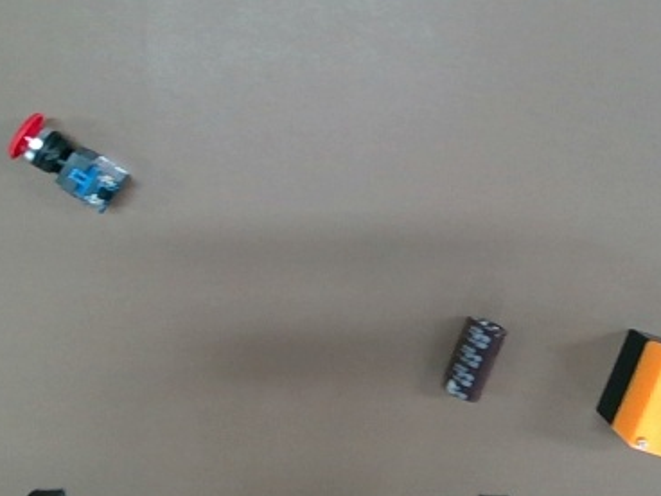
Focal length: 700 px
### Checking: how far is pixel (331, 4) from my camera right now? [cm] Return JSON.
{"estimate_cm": 50.5}

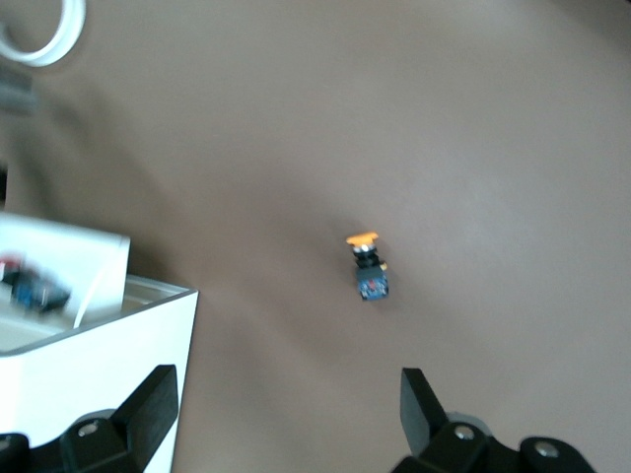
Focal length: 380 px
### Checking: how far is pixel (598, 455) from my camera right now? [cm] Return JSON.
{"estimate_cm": 44.6}

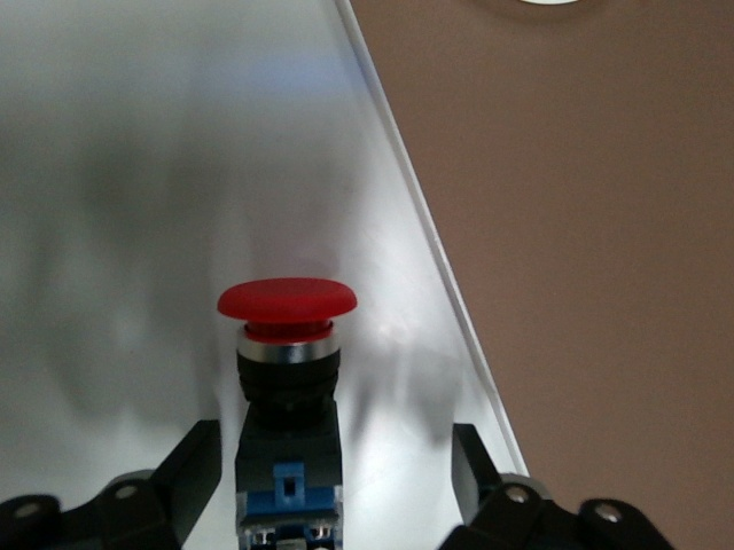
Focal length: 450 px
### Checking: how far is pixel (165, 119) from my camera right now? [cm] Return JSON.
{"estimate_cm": 15.4}

